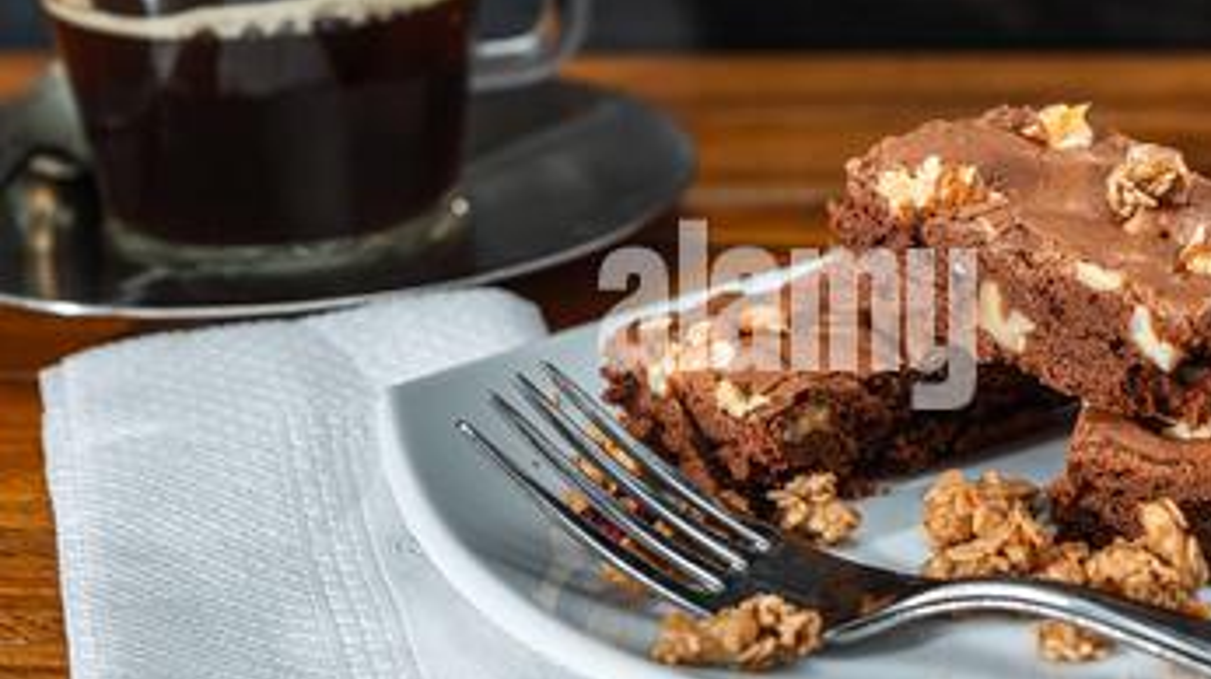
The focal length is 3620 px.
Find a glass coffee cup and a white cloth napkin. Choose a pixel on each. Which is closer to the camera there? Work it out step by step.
Glass coffee cup: at (285, 36), depth ≈ 66.8 cm
White cloth napkin: at (330, 614), depth ≈ 54.2 cm
Compare the depths: 54.2 < 66.8
Answer: white cloth napkin
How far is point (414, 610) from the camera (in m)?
0.539
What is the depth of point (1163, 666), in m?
0.507
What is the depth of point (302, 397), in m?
0.615
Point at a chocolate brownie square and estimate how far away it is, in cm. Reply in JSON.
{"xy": [1104, 260], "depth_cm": 55.6}
